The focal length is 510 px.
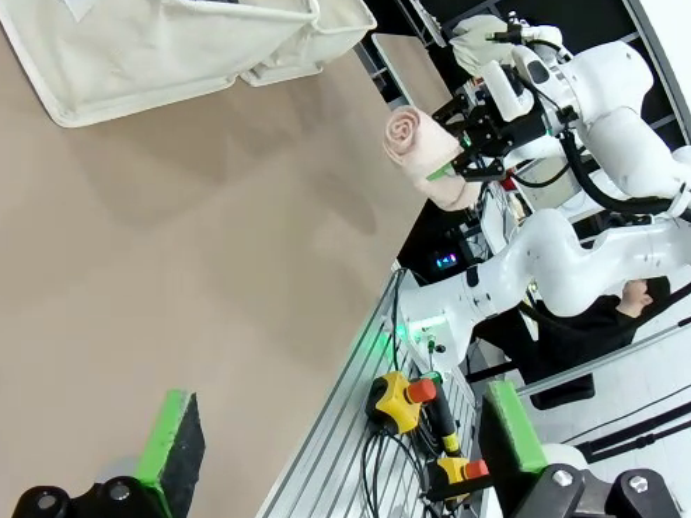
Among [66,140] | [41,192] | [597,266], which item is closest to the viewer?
[41,192]

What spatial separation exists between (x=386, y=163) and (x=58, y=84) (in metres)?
0.670

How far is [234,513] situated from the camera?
320 mm

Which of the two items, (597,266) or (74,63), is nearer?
(74,63)

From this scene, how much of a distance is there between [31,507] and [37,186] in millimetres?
268

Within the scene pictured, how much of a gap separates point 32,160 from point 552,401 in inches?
106.14

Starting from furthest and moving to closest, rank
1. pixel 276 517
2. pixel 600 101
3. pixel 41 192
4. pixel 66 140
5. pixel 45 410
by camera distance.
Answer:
pixel 600 101 → pixel 276 517 → pixel 66 140 → pixel 41 192 → pixel 45 410

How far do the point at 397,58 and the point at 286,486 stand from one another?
5.911 feet

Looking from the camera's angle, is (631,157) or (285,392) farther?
(631,157)

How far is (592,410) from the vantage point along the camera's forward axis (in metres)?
2.689

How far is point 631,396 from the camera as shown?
8.504 ft

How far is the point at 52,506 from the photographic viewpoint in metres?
0.083

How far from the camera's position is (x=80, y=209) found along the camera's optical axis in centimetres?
31.5

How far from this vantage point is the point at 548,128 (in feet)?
2.000

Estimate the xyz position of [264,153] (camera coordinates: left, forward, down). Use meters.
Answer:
(0.092, 0.561, -0.120)

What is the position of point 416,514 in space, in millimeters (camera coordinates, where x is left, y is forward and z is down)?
(-124, 788, 436)

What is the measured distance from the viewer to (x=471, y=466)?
859mm

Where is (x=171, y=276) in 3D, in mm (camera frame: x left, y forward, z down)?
(131, 368, 13)

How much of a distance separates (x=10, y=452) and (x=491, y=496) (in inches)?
39.25

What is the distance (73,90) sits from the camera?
313 mm

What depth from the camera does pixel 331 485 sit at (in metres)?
0.643

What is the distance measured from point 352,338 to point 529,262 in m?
0.528

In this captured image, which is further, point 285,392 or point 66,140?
point 285,392
